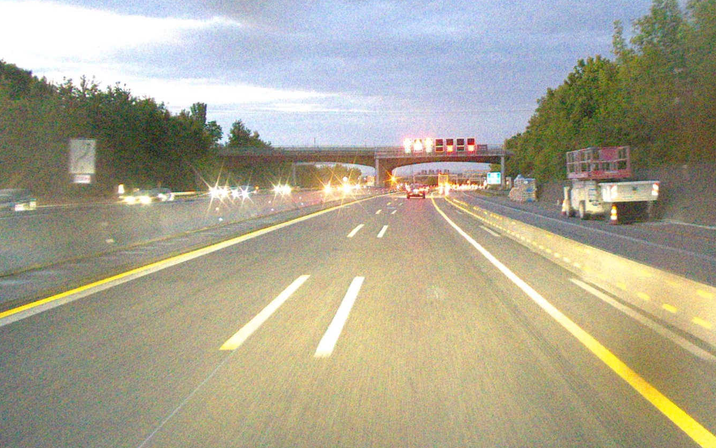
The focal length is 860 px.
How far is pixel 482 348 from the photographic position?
8.17 metres

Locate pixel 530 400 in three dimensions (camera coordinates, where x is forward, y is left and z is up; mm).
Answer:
(6189, -1247, -1210)

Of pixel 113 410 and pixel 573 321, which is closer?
pixel 113 410

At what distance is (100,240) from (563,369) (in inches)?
496

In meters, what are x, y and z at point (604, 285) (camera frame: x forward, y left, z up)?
(12.46, -3.62, -0.86)

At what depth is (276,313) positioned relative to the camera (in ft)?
33.6

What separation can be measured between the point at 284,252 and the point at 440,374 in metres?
12.5

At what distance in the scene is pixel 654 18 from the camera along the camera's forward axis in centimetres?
4841

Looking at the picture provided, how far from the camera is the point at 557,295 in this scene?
11756 mm

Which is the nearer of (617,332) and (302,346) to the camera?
(302,346)

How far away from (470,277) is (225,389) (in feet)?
26.6

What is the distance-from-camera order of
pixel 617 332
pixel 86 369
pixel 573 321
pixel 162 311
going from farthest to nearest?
pixel 162 311 > pixel 573 321 > pixel 617 332 > pixel 86 369

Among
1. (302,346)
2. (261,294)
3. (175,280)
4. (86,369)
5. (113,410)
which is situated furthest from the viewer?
(175,280)

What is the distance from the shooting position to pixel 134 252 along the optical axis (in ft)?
59.6

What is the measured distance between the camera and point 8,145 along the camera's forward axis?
78.8 m

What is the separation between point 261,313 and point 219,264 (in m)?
6.24

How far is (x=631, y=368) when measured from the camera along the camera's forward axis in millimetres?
7126

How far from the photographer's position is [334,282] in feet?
43.9

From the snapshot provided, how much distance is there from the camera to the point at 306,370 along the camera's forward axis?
7200 mm

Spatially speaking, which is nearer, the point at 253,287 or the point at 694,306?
the point at 694,306

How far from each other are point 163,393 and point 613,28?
50.6 metres

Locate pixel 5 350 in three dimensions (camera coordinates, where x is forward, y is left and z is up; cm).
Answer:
(808, 316, -108)

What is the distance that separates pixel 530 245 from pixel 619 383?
13.8m
